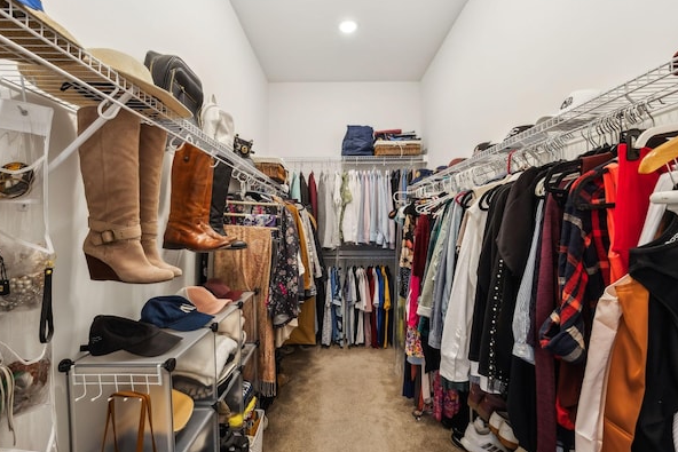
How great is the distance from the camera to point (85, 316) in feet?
3.28

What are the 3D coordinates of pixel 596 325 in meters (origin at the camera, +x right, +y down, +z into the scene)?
(0.56, 0.22, 0.71)

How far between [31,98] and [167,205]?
28.0 inches

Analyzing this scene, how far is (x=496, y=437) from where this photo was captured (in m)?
1.60

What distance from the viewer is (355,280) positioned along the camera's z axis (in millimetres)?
3295

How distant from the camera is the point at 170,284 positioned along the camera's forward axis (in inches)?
59.3

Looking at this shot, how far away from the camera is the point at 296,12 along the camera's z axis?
98.4 inches

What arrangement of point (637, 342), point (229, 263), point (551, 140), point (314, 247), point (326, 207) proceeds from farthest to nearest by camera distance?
1. point (326, 207)
2. point (314, 247)
3. point (229, 263)
4. point (551, 140)
5. point (637, 342)

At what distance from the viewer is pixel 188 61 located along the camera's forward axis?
173 cm

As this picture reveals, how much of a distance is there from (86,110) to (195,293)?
0.82 m

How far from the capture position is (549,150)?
1409mm

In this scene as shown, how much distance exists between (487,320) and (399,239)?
201 cm

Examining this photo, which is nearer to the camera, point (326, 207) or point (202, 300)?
point (202, 300)

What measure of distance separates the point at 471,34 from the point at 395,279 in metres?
2.15

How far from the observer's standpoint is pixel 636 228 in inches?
28.5

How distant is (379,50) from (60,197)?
115 inches

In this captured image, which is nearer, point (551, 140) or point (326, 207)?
point (551, 140)

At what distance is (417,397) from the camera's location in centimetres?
217

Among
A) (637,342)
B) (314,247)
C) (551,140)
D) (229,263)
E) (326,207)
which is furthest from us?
(326,207)

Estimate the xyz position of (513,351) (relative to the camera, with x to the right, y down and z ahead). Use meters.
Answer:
(0.50, 0.36, 0.92)

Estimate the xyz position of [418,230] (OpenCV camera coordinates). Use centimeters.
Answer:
(47, 3, 192)

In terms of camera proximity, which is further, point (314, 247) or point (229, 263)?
point (314, 247)

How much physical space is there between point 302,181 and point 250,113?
2.69 ft
